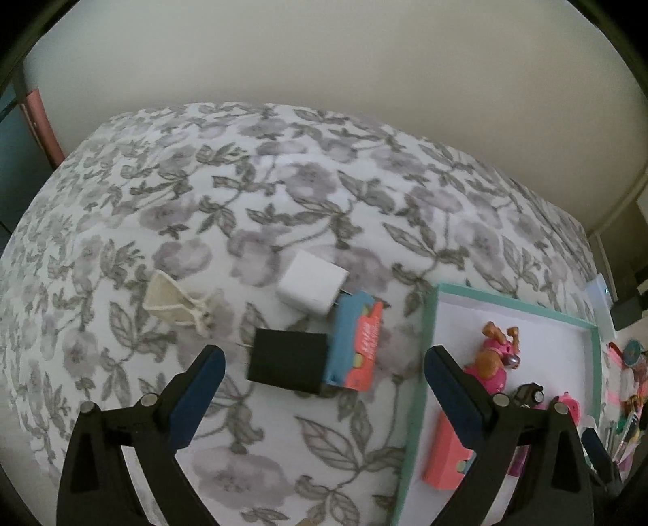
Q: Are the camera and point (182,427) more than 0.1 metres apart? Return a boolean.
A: False
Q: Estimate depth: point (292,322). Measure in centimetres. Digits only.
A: 19.8
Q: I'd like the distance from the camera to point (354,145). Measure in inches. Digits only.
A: 12.3
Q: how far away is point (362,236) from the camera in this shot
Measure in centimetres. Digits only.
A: 23.9
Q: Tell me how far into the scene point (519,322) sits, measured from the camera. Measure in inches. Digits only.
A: 8.0
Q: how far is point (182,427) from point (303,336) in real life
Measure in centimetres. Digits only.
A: 10.9
